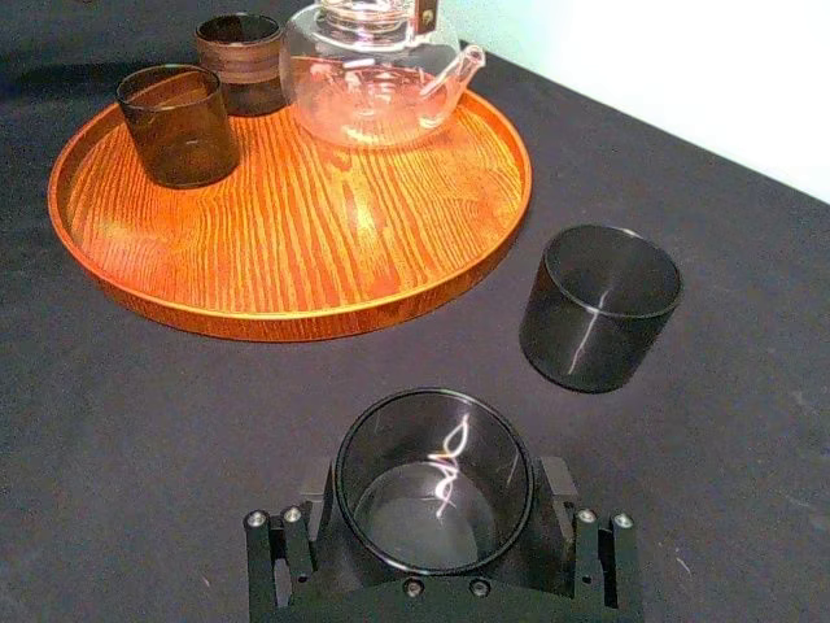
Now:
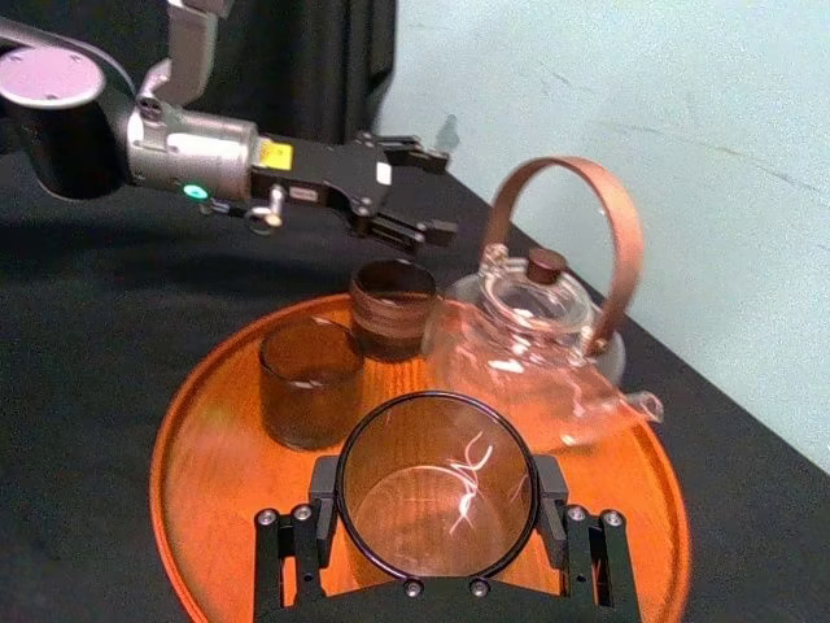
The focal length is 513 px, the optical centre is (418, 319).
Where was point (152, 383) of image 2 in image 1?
[29, 175]
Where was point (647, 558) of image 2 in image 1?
[505, 194]
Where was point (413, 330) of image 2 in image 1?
[268, 71]
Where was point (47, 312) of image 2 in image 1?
out of view
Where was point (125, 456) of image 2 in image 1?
[26, 227]
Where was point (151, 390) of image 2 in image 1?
[29, 179]
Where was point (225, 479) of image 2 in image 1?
[129, 220]
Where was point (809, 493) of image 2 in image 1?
[633, 134]
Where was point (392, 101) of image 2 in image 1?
out of view
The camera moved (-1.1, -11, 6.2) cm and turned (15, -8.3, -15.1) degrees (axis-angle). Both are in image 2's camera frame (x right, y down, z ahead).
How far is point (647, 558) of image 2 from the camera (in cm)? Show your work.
Match in image 1: (505, 194)
Lens distortion: small
Corrected for the turn = (505, 194) rotated by (-15, 8.3, 15.1) degrees = (593, 364)
Parallax in y = 364 - 558 = -194 px
Pixels from centre = 364 - 319 = 45 px
Depth = (focal length × move down - pixels from centre × move ahead) / parallax = (513 × (-11) - 45 × 6.2) / (-194) = (-5643 - 279) / (-194) = -5922 / (-194) = 30.5 cm
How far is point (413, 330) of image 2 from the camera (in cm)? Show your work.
Match in image 1: (268, 71)
Lens distortion: small
Corrected for the turn = (268, 71) rotated by (-15, 8.3, 15.1) degrees = (400, 206)
Parallax in y = 206 - 330 = -124 px
Pixels from centre = 206 - 319 = -113 px
Depth = (focal length × move down - pixels from centre × move ahead) / parallax = (513 × (-11) - (-113) × 6.2) / (-124) = (-5643 - (-700.6)) / (-124) = -4942.4 / (-124) = 39.9 cm
